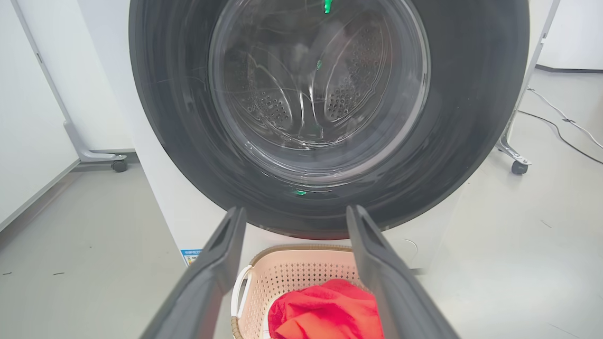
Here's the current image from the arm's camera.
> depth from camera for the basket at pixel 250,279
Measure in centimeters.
I'd estimate 46.9 centimeters.
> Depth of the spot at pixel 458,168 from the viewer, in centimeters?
It's 36.2 centimeters away.
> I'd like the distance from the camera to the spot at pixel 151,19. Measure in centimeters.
The depth is 30.6 centimeters.
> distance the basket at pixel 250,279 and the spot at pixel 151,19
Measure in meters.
About 0.429 meters apart.
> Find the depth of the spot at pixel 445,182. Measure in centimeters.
Around 37.7 centimeters.
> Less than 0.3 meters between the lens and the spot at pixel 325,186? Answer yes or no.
No
